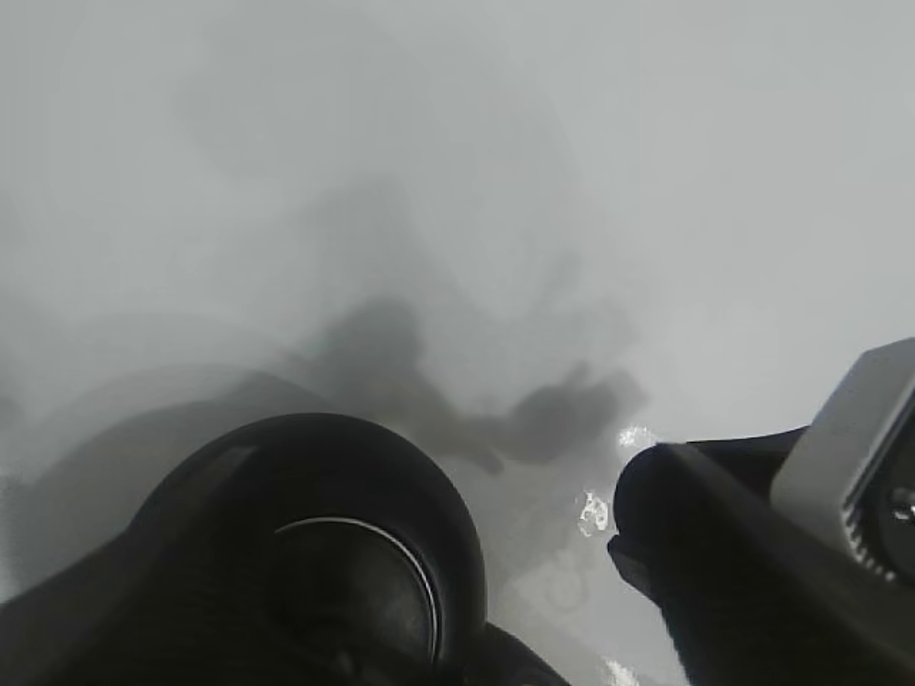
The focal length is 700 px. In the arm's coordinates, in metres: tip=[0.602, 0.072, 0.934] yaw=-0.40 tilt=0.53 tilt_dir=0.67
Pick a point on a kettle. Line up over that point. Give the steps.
Kettle: at (322, 565)
Spot straight below the gripper: (332, 430)
Error right in the picture ≈ -0.005 m
Error up in the picture ≈ -0.044 m
Picture right, in the arm's axes = (cos(yaw), sin(yaw)) = (cos(-0.40), sin(-0.40)) = (0.921, -0.389)
Picture up, in the arm's axes = (-sin(yaw), cos(yaw)) = (0.389, 0.921)
Move = error right × picture right + error up × picture up = -0.005 × (0.921, -0.389) + (-0.044) × (0.389, 0.921) = (-0.022, -0.039) m
Target = tip + move = (0.602, 0.072) + (-0.022, -0.039) = (0.580, 0.033) m
Distance to move = √((-0.022)² + (-0.039)²) = 0.045 m
Lined up to begin with (within 0.02 m)? 0.045 ≥ 0.02, so no
